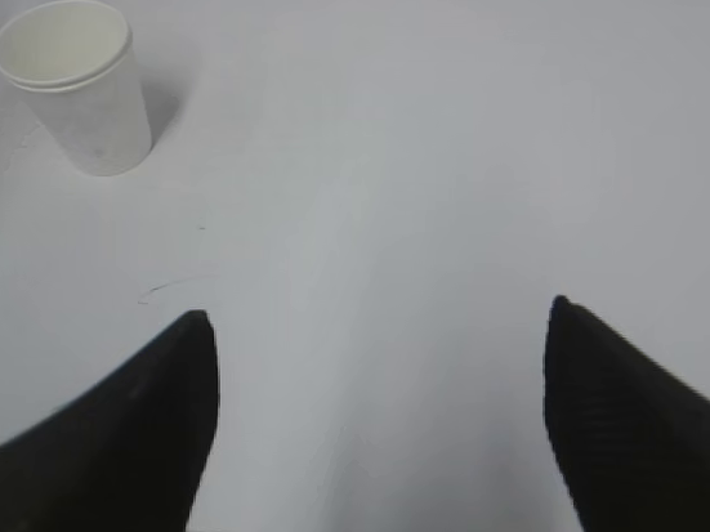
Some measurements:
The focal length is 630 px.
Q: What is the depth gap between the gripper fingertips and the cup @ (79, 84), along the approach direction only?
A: The cup @ (79, 84) is 0.252m ahead.
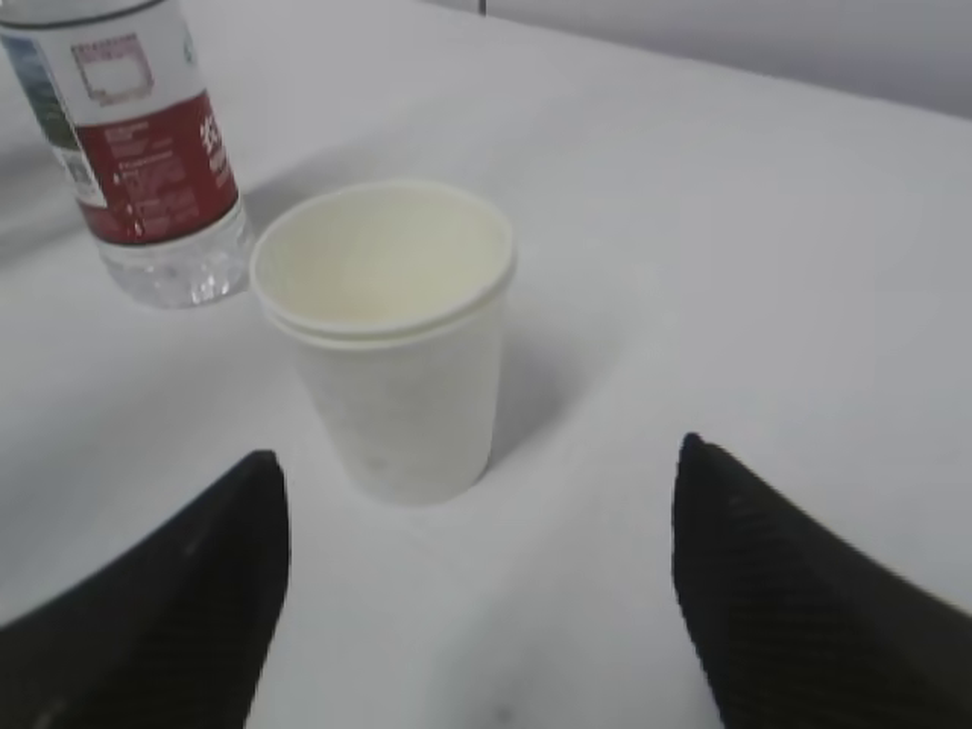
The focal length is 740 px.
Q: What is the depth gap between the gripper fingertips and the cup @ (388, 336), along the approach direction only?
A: The cup @ (388, 336) is 0.076m ahead.
